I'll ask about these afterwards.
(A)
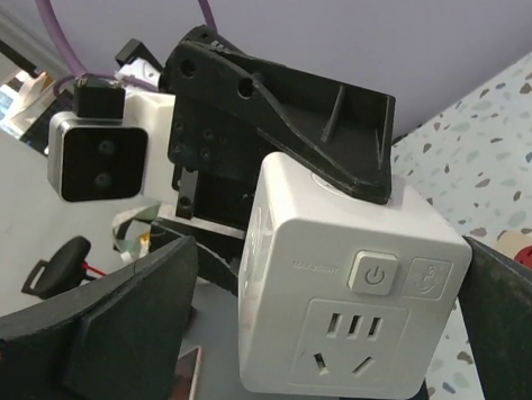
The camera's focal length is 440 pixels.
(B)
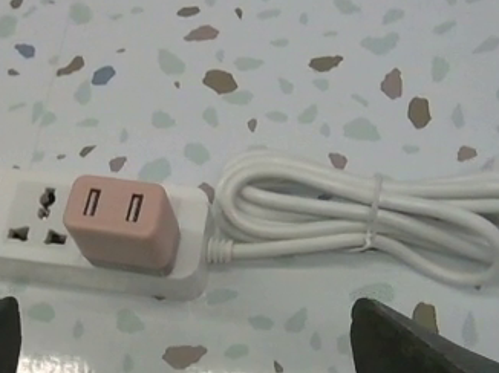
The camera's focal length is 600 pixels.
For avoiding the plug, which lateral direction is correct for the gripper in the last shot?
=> right
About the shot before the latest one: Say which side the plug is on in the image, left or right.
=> right
